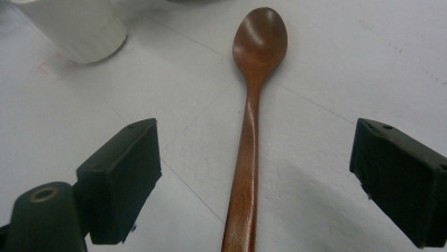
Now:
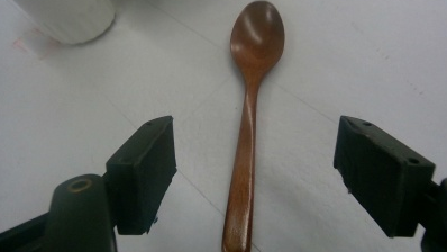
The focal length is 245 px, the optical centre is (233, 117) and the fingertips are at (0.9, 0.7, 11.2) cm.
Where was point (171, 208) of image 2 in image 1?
[169, 217]
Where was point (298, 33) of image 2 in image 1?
[302, 36]
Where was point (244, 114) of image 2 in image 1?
[245, 115]
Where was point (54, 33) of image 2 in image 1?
[71, 54]
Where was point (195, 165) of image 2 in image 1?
[196, 171]
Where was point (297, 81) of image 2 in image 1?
[302, 81]
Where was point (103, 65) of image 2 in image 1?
[113, 80]
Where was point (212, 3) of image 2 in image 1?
[217, 17]
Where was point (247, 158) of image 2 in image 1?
[249, 159]
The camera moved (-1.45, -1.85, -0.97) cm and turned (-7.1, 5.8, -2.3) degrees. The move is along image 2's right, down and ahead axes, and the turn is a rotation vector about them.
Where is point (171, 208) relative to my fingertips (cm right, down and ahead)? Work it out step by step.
Match in image 1: (169, 217)
Lens distortion: small
Corrected for the turn = (169, 217) rotated by (7.1, -5.8, 2.3) degrees = (142, 183)
Shift in x = 142 − 171 = -29 px
Pixels from centre = 142 − 233 = -91 px
Depth = (focal length × move right − pixels from centre × move ahead) ÷ shift = (245 × (-1.45) − (-91) × (-0.97)) ÷ (-29) = (-355.25 − 88.27) ÷ (-29) = -443.52 ÷ (-29) = 15.3 cm
Right of the camera = (x − centre x) × depth ÷ focal length = (171 − 233) × 15.3 ÷ 245 = -3.9 cm
Down from the camera = (y − centre y) × depth ÷ focal length = (208 − 117) × 15.3 ÷ 245 = 5.7 cm
Offset = (right, down, depth) − fingertips = (-3.9, 5.7, 15.3) − (0.9, 0.7, 11.2) = (-4.8, 5.0, 4.1) cm
Between the fingers? no
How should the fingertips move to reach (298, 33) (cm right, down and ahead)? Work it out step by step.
Match in image 1: (302, 36)
Lens distortion: small
Corrected for the turn = (302, 36) rotated by (7.1, -5.8, 2.3) degrees = (282, 6)
Shift in y = 6 − 33 = -27 px
Pixels from centre = 6 − 117 = -111 px
Depth = (focal length × move down − pixels from centre × move ahead) ÷ shift = (245 × (-1.85) − (-111) × (-0.97)) ÷ (-27) = (-453.25 − 107.67) ÷ (-27) = -560.92 ÷ (-27) = 20.8 cm
Right of the camera = (x − centre x) × depth ÷ focal length = (298 − 233) × 20.8 ÷ 245 = 5.5 cm
Down from the camera = (y − centre y) × depth ÷ focal length = (33 − 117) × 20.8 ÷ 245 = -7.1 cm
Offset = (right, down, depth) − fingertips = (5.5, -7.1, 20.8) − (0.9, 0.7, 11.2) = (4.6, -7.8, 9.6) cm
Between the fingers? no
